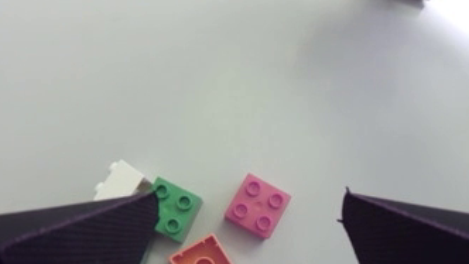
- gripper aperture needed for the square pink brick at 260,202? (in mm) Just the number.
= 30
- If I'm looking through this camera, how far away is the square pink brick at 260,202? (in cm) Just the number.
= 19.3
